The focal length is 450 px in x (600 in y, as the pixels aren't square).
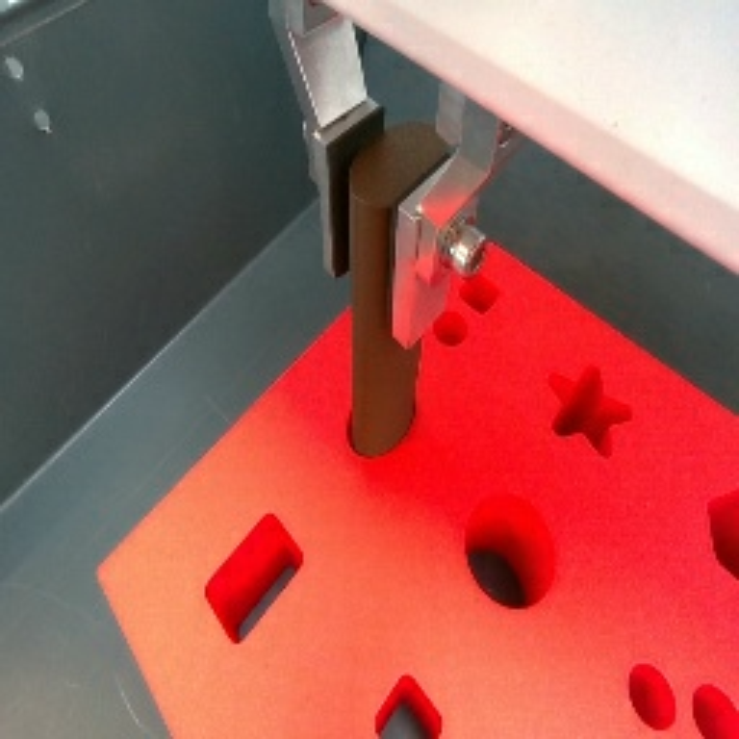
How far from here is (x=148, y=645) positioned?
164 mm

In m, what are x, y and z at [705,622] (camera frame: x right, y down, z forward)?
(0.122, 0.067, 0.159)

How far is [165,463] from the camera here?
0.255m

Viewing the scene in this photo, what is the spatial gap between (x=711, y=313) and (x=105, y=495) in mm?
344

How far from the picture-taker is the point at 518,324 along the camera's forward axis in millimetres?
224

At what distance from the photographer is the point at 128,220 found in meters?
0.264

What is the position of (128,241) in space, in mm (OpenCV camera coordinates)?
(-139, -58, 267)

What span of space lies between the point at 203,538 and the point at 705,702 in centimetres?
18.6

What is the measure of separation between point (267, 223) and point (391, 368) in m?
0.209

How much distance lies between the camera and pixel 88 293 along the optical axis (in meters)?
0.258

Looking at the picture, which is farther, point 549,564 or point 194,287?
point 194,287

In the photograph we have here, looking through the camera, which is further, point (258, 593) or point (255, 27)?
point (255, 27)

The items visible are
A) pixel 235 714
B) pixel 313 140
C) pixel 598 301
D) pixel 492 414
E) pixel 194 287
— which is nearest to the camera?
pixel 313 140

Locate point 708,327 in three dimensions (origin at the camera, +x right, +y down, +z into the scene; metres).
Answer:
(0.193, -0.017, 0.248)

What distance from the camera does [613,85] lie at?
6.4 centimetres

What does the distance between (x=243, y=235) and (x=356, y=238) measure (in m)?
0.220

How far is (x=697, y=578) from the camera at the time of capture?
0.543ft

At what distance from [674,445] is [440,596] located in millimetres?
114

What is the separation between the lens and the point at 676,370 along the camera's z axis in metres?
0.257

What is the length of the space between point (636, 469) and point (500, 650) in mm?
84

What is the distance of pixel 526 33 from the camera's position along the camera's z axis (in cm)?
7.1

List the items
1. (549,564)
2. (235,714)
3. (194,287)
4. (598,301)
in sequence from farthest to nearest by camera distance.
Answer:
(194,287), (598,301), (549,564), (235,714)

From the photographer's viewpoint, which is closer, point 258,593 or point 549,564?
point 549,564
